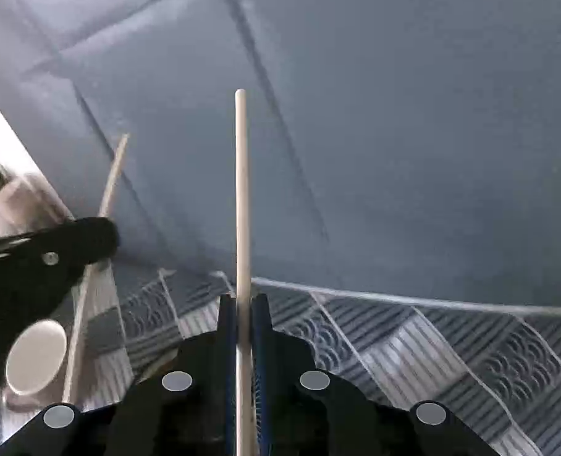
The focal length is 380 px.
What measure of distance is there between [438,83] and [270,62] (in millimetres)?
103

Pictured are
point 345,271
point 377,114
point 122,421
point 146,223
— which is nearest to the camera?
point 122,421

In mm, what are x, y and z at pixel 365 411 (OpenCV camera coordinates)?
(18, 37, 70)

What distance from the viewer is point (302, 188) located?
0.967 ft

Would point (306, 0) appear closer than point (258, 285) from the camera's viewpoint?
Yes

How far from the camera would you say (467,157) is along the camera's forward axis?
0.220 metres

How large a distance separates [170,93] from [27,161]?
0.319m

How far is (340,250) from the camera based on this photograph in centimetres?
33.9

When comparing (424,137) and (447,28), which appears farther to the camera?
(424,137)

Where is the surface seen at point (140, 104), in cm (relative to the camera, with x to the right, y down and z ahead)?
(-11.3, -10.1, 28.4)

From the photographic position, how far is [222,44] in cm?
21.9

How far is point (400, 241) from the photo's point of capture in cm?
30.1

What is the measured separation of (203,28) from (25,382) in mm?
402

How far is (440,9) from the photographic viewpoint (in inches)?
6.27

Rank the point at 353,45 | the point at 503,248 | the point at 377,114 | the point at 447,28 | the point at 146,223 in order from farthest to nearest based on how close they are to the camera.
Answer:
the point at 146,223
the point at 503,248
the point at 377,114
the point at 353,45
the point at 447,28

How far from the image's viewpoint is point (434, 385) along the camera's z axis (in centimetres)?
29.9

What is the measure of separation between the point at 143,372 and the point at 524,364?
0.390m

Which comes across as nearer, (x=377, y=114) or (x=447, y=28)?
(x=447, y=28)

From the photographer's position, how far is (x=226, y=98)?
25.2cm

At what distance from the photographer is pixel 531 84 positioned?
0.167 meters

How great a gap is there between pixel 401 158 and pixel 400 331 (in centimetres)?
18.2

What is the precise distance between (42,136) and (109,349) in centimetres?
27.3

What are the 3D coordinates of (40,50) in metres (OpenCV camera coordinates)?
(-0.218, -0.165, 0.272)
